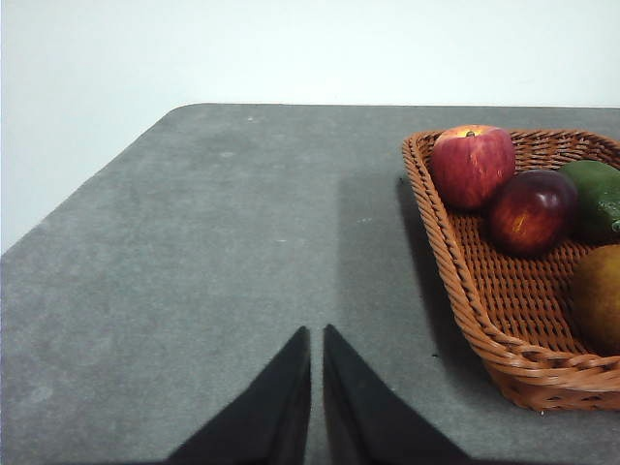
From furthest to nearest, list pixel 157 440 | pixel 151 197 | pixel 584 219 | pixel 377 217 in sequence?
1. pixel 151 197
2. pixel 377 217
3. pixel 584 219
4. pixel 157 440

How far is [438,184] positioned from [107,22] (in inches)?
22.19

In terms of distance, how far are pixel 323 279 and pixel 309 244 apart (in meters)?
0.048

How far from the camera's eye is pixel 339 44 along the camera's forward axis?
65.7 centimetres

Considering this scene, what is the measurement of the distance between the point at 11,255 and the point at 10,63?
0.480 m

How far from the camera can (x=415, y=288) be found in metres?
0.318

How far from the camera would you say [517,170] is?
0.420 metres

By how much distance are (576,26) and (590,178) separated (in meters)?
0.420

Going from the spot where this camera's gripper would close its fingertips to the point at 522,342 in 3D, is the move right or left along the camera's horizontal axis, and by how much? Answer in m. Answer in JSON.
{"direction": "right", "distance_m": 0.088}

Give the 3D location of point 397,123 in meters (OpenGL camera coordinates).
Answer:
(0.114, 0.156, -0.627)

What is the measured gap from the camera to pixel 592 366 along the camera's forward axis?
184mm

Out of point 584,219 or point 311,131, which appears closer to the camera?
point 584,219

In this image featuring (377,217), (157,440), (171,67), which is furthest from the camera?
(171,67)

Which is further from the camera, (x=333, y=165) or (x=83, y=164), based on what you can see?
(x=83, y=164)

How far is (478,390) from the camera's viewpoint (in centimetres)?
24.4

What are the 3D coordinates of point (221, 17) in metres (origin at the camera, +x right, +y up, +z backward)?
(-0.140, 0.313, -0.644)

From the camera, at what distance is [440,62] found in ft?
2.181

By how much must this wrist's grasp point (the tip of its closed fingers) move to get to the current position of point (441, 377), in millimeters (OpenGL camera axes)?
(70, -53, -128)

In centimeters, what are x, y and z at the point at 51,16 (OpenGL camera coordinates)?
(-39.0, 31.7, -64.6)

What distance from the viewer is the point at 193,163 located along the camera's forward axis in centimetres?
51.1

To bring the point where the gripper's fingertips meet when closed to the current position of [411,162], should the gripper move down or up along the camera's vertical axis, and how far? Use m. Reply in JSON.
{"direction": "up", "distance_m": 0.088}

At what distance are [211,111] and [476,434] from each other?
1.963 feet

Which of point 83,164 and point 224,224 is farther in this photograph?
point 83,164

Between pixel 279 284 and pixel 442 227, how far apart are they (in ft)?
0.404

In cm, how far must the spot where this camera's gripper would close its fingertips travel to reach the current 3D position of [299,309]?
18.0

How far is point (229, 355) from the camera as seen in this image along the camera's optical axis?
0.267 meters

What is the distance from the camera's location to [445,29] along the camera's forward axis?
63.9 cm
